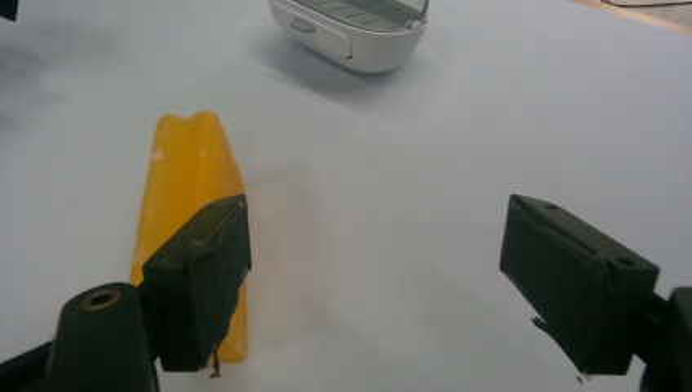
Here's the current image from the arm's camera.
Q1. Compare the depth of the point at 531,363 and the white tray at pixel 351,31. Which is farther?
A1. The white tray at pixel 351,31

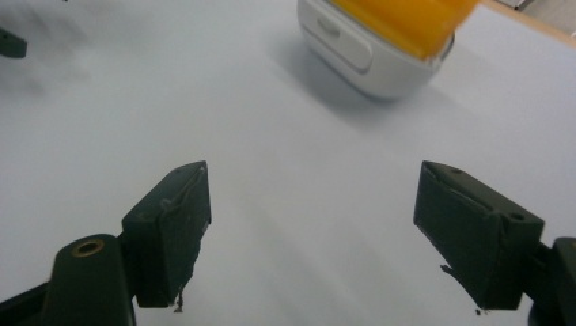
Q2. Compare the depth of the orange block at pixel 408,21 and the point at 140,91. Which is farther?
A2. The point at 140,91

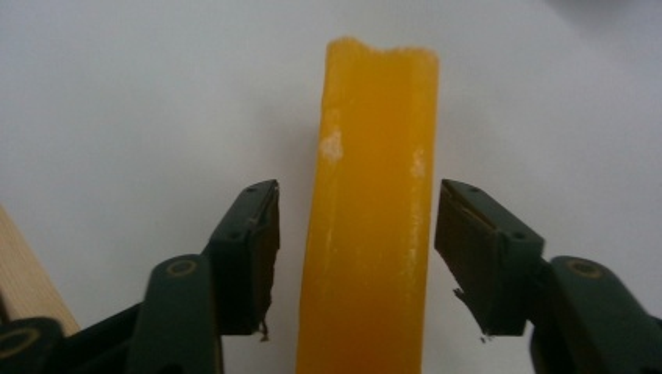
Q3. Compare the depth of the point at 656,109 and the orange block at pixel 373,211. Which is farther?
A3. The point at 656,109

